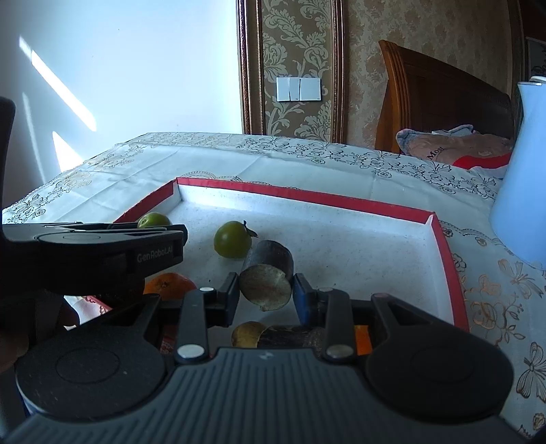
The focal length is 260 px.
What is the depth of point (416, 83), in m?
0.910
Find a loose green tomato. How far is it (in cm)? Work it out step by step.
Location: (232, 239)
Endpoints: (223, 257), (244, 220)
Size in the image = sqrt((244 - 223)^2 + (257 - 220)^2) = 43 px
True size: about 3.9 cm
Depth = focal length * true size / size in the image = 260 * 3.9 / 43 = 23.6 cm
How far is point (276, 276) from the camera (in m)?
0.132
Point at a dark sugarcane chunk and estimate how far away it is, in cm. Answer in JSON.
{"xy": [268, 279], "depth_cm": 13.2}
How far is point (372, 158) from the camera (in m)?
0.464
